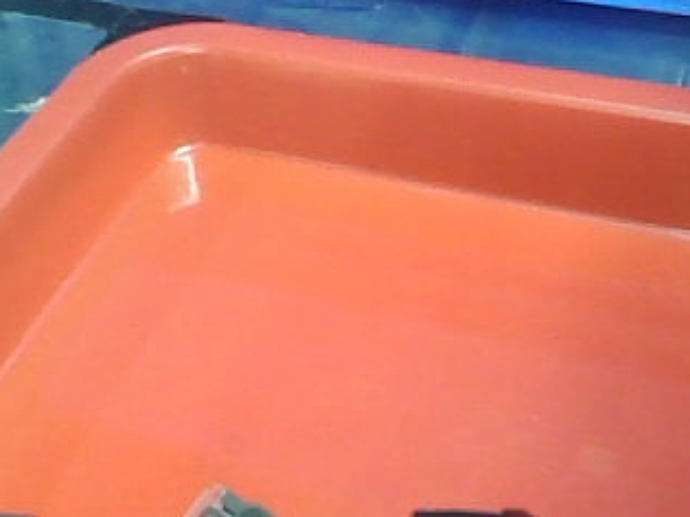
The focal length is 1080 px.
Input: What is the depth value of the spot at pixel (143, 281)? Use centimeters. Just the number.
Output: 28.3
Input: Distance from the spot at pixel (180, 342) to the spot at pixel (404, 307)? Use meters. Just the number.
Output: 0.057
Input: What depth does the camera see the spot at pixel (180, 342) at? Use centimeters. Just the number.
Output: 26.7
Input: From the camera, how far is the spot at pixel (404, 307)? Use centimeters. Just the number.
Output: 27.5
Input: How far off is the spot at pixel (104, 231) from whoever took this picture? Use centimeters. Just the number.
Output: 29.5
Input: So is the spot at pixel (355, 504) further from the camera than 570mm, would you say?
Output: Nope.
